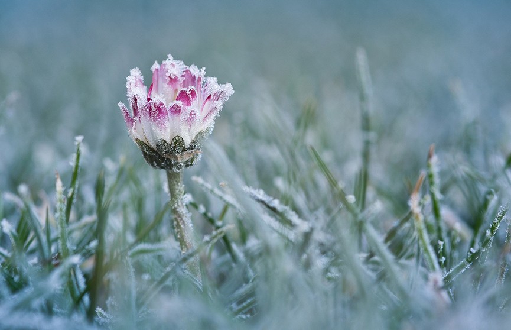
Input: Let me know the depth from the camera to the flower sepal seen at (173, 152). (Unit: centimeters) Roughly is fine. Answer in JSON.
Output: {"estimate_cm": 10}
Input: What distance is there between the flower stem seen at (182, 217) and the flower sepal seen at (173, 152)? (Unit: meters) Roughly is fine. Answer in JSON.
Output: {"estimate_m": 0.01}
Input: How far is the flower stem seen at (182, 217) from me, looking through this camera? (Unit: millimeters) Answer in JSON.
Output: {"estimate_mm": 100}
